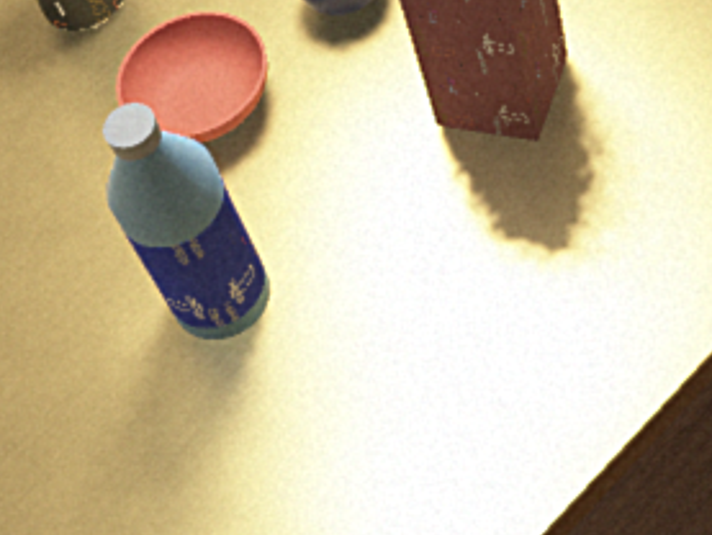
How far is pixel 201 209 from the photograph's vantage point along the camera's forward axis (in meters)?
0.958

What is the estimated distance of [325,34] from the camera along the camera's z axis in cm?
117.4

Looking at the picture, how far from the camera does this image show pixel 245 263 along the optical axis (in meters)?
1.023

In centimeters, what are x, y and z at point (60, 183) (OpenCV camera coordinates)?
(-20.5, -5.8, 115.6)

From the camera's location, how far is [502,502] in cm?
96.3

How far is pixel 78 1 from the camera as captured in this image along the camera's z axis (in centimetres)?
119.6

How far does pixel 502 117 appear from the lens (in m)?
1.077

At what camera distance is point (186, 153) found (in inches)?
37.50

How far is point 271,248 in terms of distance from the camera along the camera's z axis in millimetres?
1089

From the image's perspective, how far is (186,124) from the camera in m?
1.154
